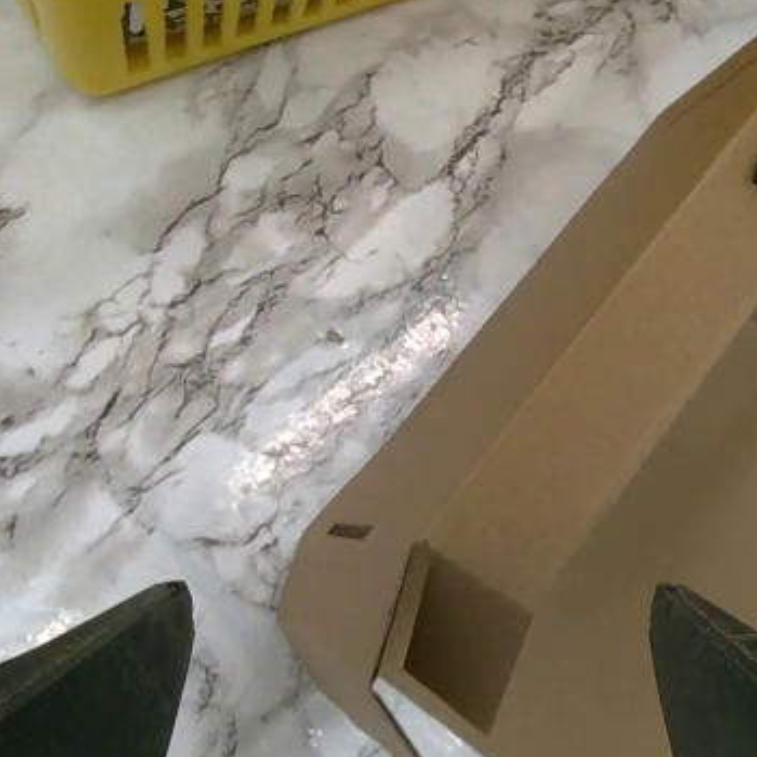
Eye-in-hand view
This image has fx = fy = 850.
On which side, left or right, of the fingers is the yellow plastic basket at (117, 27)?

left

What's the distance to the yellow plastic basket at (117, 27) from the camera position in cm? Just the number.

27

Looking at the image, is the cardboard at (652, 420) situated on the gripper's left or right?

right

